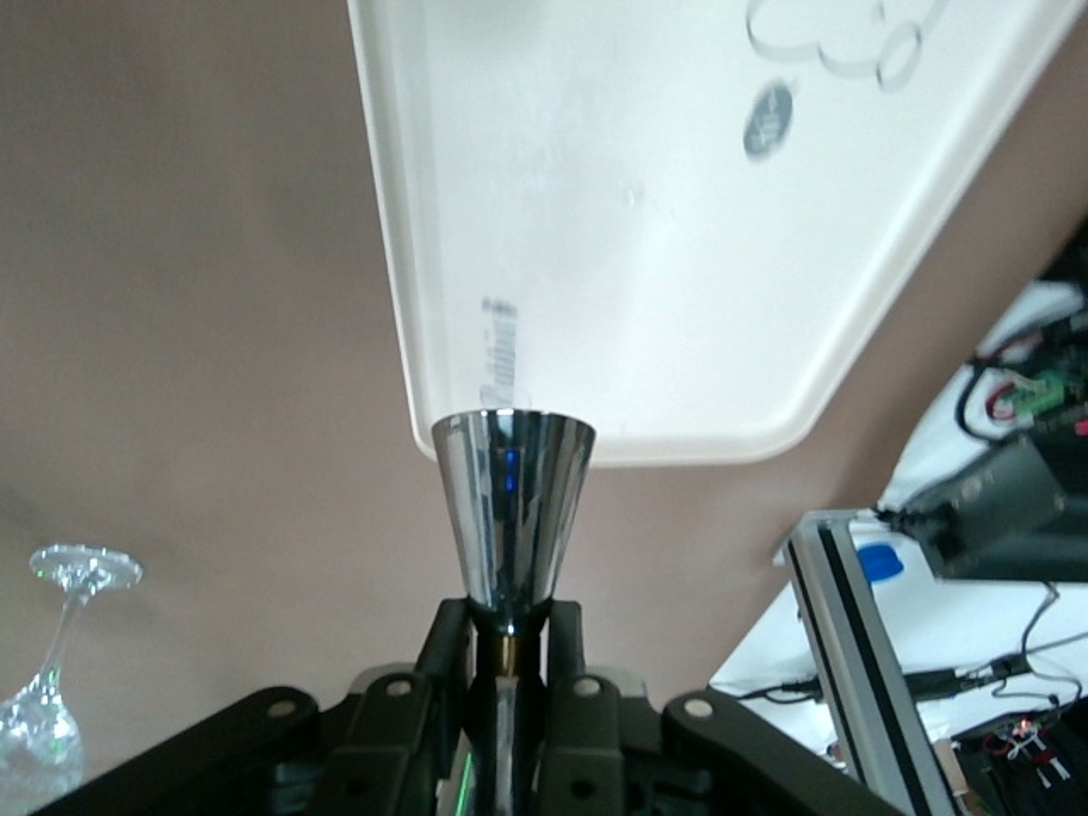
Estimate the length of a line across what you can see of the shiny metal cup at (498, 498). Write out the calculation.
Real span ≈ 4.4 cm
Opposite edges: (475, 604), (518, 410)
Span in pixels = √((518 - 475)² + (604 - 410)²) = 199 px
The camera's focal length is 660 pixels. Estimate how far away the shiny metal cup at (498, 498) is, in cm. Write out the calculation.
Depth = focal length · real span / span in pixels = 660 · 4.4 / 199 = 14.6 cm
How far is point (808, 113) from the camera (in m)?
0.234
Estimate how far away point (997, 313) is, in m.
0.326
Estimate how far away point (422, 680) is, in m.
0.121
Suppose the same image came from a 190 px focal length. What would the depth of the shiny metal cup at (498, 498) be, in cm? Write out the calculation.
Depth = focal length · real span / span in pixels = 190 · 4.4 / 199 = 4.2 cm
